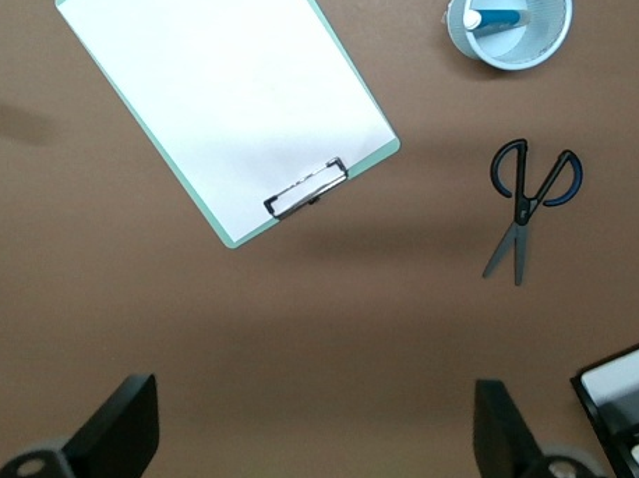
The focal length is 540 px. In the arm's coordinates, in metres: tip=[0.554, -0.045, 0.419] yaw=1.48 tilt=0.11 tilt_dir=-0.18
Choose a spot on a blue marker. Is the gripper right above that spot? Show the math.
Blue marker: at (500, 18)
Going straight down, the gripper lands at: (345, 164)
Gap right in the image ≈ 0.138 m
Gap up in the image ≈ 0.139 m
Image right, in the arm's axes = (cos(yaw), sin(yaw)) = (cos(1.48), sin(1.48)) = (0.091, 0.996)
Image up, in the arm's axes = (-sin(yaw), cos(yaw)) = (-0.996, 0.091)
Move = gap right × image right + gap up × image up = 0.138 × (0.091, 0.996) + 0.139 × (-0.996, 0.091) = (-0.126, 0.150) m
New position = tip + move = (0.554, -0.045) + (-0.126, 0.150) = (0.428, 0.105) m
Distance to move = √((-0.126)² + 0.150²) = 0.196 m
Lined up (within 0.02 m)? 0.196 ≥ 0.02, so no
